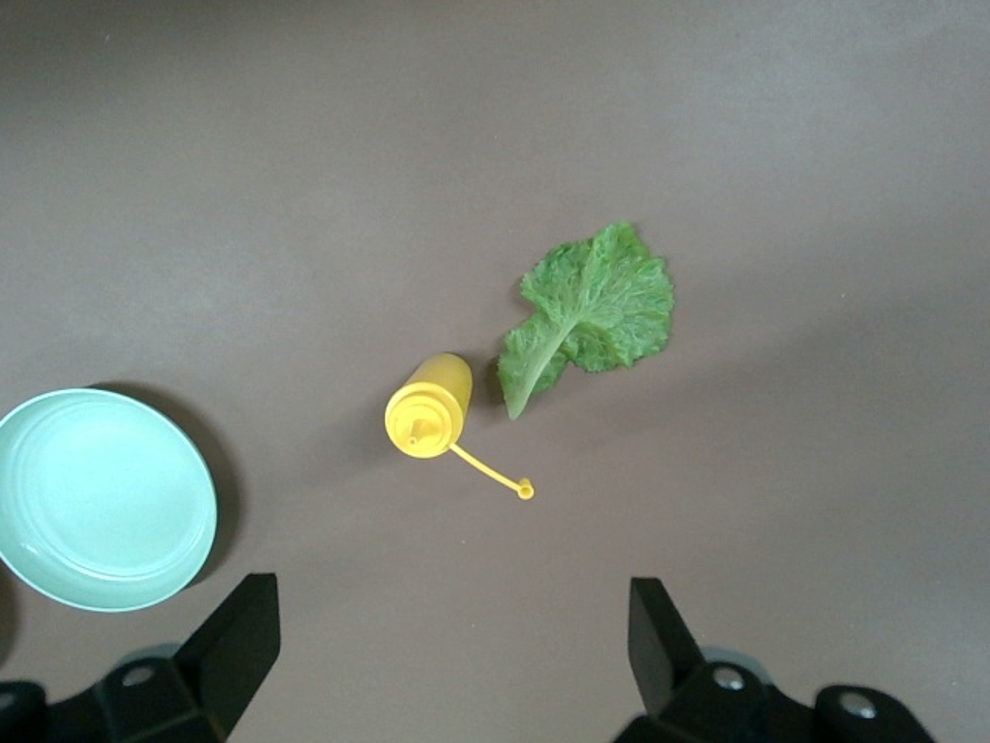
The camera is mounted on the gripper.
Find the gripper displacement, left-right and up-down in the camera view, that aligns it with the leaf located at (599, 293). (Unit: mm) Reply in plain English.
Slide 93 mm to the right and 87 mm up.
Estimate how far from the lens the leaf located at (599, 293) is. (Unit: mm) Reply in plain English.
It's roughly 470 mm from the lens.
